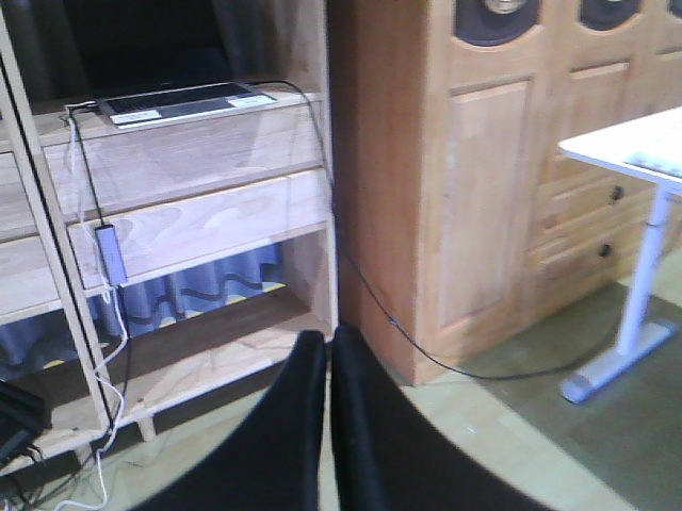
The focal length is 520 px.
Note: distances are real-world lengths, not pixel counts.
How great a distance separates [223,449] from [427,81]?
1.048m

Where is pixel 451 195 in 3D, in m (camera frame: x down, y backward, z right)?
(-0.088, -1.212, 0.274)

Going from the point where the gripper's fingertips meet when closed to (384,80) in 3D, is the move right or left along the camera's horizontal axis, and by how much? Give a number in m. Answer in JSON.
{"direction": "right", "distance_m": 0.113}

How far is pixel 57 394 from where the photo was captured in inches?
49.61

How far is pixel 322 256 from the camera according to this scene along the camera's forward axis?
136.4cm

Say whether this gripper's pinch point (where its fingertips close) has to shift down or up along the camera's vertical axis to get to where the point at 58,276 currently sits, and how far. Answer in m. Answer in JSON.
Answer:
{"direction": "down", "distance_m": 0.049}

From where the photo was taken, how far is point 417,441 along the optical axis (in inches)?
2.91

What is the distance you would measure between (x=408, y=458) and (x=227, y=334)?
1436 mm

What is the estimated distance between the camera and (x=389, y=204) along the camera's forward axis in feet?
4.149

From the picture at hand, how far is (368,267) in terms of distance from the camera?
4.702 feet

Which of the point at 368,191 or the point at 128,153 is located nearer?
the point at 128,153

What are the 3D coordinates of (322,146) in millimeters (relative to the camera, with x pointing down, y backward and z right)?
(-196, -1181, -21)

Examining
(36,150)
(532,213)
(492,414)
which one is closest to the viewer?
(36,150)

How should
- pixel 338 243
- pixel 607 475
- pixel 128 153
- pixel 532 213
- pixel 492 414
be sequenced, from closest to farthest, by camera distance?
pixel 128 153
pixel 607 475
pixel 492 414
pixel 532 213
pixel 338 243

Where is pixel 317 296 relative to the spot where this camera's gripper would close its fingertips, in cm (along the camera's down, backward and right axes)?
(14.6, -135.2, -4.1)

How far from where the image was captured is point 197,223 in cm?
109.3

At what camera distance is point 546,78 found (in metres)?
1.246

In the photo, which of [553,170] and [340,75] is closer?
[340,75]

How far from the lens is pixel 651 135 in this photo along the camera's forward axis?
1099 mm

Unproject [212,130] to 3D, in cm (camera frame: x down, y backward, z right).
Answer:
(-20.4, -104.0, -23.5)

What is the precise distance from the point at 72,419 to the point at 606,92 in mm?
1543

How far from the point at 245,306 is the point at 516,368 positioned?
2.585 ft

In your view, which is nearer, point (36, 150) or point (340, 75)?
point (36, 150)

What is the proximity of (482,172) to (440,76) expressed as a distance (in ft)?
0.939

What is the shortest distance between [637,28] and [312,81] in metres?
0.897

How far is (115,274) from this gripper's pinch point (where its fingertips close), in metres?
0.982

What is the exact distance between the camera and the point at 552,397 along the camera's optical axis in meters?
1.369
